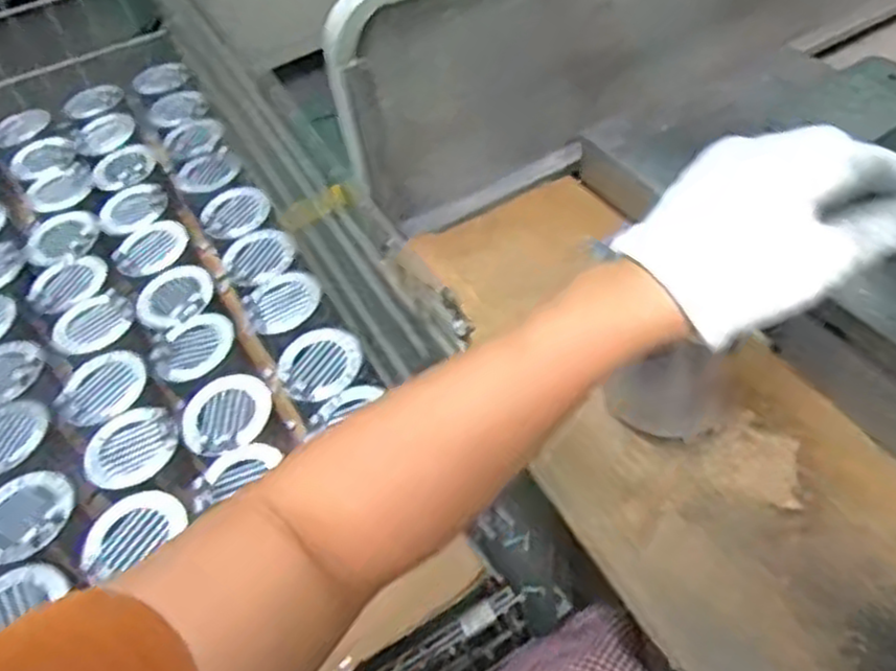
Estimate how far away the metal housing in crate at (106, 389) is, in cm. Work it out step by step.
Opposite edges: (57, 413), (145, 364)
True size ~ 10.9 cm
Apparent size = sqrt((145 - 57)**2 + (413 - 364)**2) = 101 px
Focal length ~ 760 px
Depth = focal length * true size / apparent size = 760 * 10.9 / 101 = 82.0 cm
